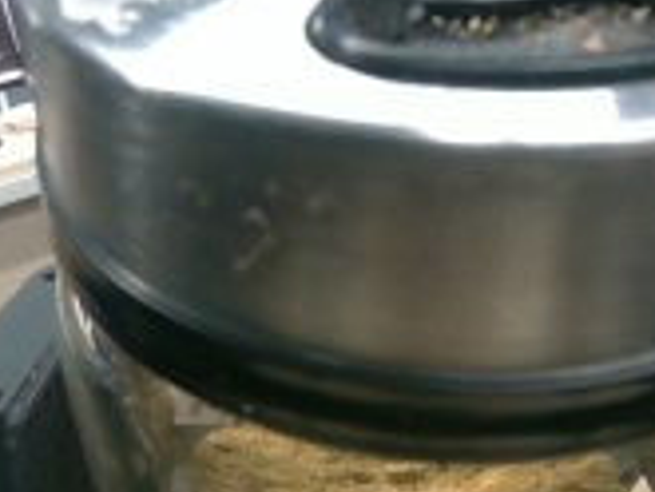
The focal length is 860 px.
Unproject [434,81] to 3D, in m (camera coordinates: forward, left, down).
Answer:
(0.052, -0.006, -0.010)

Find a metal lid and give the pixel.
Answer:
(470, 101)

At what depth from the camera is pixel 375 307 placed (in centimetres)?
5.5

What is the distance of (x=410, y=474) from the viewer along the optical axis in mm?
61

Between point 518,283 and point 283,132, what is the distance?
0.02 meters

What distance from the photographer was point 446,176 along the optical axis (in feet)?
0.16

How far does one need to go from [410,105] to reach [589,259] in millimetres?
15

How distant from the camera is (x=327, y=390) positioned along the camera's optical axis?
59 mm

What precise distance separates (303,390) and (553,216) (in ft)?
0.07

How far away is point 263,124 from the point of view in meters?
0.05

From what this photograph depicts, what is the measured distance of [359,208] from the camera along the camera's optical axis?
5.2 cm

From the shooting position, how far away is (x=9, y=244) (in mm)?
1456

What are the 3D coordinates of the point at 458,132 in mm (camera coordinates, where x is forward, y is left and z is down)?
(49, -7, -6)

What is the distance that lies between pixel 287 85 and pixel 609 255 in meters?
0.02

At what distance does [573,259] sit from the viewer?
53 millimetres
